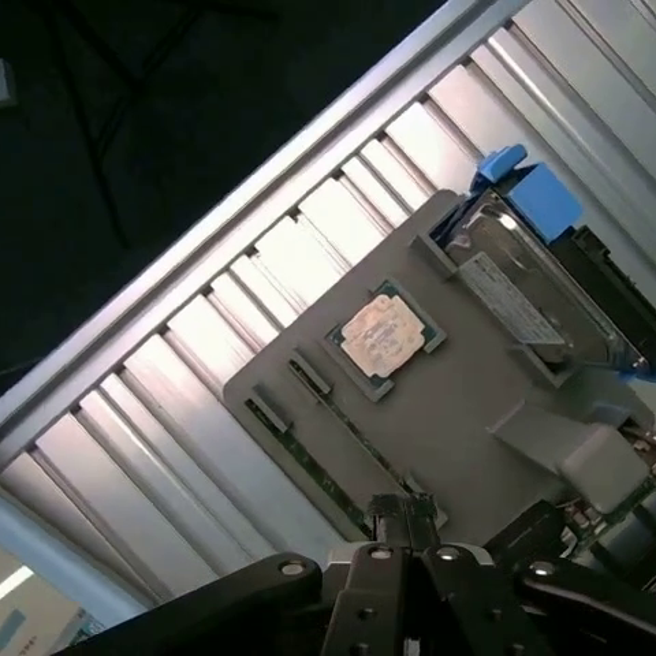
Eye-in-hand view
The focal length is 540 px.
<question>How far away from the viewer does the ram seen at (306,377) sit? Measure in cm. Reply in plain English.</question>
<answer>The estimated depth of the ram seen at (306,377) from the camera is 33.7cm.</answer>
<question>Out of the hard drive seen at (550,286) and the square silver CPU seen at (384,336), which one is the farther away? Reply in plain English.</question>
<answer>For the hard drive seen at (550,286) versus the square silver CPU seen at (384,336), the deeper object is the square silver CPU.</answer>
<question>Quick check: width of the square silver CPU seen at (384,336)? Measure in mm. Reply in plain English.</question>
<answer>A gripper closing on the square silver CPU seen at (384,336) needs an opening of about 49mm.</answer>
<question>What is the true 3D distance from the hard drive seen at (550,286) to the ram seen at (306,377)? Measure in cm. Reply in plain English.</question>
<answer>A string stretched from the hard drive seen at (550,286) to the ram seen at (306,377) would measure 16.6cm.</answer>
